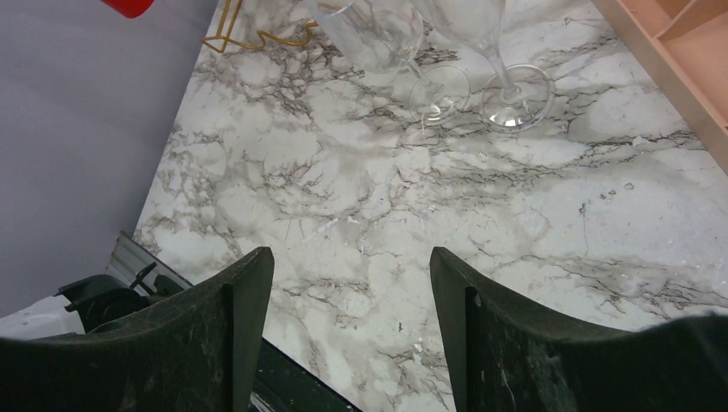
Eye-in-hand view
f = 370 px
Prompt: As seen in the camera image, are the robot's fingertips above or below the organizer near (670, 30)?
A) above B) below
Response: B)

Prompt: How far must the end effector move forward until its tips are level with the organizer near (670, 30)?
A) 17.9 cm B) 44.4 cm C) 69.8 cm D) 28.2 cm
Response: A)

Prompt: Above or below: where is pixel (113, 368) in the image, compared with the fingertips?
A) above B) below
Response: B)

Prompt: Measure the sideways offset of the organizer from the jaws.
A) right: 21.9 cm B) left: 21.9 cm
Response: A)

